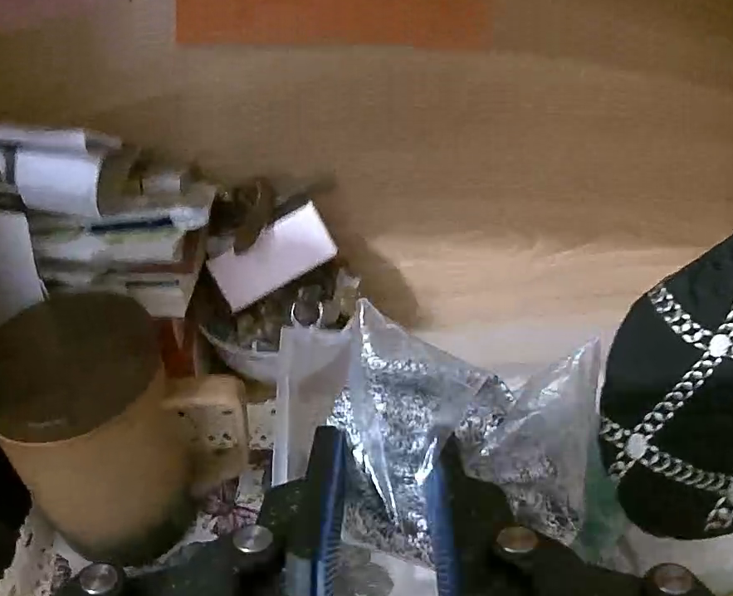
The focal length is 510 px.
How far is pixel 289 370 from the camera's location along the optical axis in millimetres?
232

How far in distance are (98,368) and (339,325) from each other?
158 millimetres

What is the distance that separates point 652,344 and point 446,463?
0.094 meters

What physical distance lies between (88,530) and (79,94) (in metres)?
0.260

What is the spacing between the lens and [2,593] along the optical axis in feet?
0.540

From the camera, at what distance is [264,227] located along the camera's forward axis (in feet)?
0.933

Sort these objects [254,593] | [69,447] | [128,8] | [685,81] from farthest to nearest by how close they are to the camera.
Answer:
1. [685,81]
2. [128,8]
3. [69,447]
4. [254,593]

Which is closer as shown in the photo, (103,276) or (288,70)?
(103,276)

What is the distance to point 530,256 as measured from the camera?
16.12 inches

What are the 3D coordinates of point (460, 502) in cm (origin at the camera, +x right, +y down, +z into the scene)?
(1.7, 3.7, 8.7)

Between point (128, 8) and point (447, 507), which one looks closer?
point (447, 507)

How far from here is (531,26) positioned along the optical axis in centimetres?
30.5

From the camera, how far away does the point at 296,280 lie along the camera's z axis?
0.319m

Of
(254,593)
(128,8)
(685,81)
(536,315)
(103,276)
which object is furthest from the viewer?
(536,315)

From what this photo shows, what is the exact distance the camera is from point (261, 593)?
0.069 meters

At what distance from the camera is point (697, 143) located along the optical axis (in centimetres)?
37.2

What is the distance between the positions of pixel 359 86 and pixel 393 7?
2.29 inches

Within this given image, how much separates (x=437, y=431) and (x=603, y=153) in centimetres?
34.2

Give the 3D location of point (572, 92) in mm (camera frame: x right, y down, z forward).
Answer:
(151, -154, 336)

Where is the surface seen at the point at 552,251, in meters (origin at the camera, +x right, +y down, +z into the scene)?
(0.157, -0.040, 0.410)

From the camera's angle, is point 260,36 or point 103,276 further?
point 260,36

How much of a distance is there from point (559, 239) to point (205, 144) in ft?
0.943

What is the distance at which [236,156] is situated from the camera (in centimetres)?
32.4
